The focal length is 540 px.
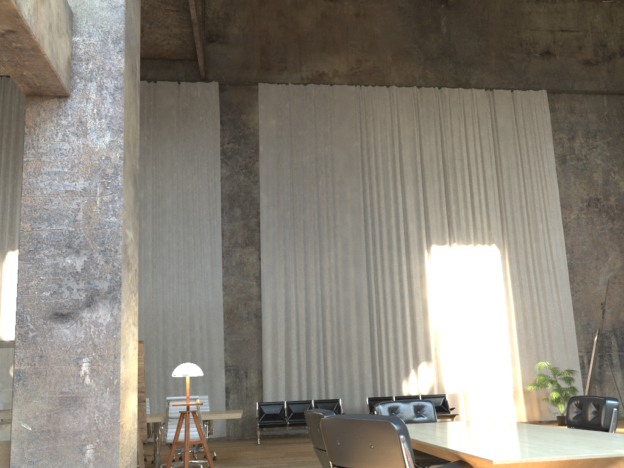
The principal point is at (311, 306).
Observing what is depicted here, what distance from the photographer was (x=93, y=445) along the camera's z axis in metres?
3.71

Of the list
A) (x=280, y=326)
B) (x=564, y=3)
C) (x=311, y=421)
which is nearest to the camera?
(x=311, y=421)

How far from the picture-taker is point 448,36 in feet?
47.3

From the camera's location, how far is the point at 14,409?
12.1ft

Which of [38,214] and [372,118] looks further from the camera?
[372,118]

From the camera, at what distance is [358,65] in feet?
45.8

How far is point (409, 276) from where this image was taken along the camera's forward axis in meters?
13.0

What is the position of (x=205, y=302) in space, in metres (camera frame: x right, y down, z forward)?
(-2.47, -0.09, 12.39)

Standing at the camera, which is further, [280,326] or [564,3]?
[564,3]

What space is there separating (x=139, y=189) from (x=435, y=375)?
8.25 metres

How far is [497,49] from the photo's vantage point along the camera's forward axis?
47.7 ft

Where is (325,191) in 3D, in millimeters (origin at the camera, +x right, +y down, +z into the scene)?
(322, -2822, 13166)

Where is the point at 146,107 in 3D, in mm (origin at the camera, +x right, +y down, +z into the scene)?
(-4003, -4812, 12958)

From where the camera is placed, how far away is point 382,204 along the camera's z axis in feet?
43.5

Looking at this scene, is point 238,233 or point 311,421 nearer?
point 311,421

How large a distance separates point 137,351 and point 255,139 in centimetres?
999

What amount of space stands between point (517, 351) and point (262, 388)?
6.19 meters

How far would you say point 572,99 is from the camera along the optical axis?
14.5 meters

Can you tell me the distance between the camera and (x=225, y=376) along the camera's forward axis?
1231 centimetres

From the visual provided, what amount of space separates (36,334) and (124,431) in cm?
93

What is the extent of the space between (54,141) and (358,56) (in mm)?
11733

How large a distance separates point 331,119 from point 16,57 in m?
10.6

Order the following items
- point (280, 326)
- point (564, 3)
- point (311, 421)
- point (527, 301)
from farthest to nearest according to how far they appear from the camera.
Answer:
1. point (564, 3)
2. point (527, 301)
3. point (280, 326)
4. point (311, 421)
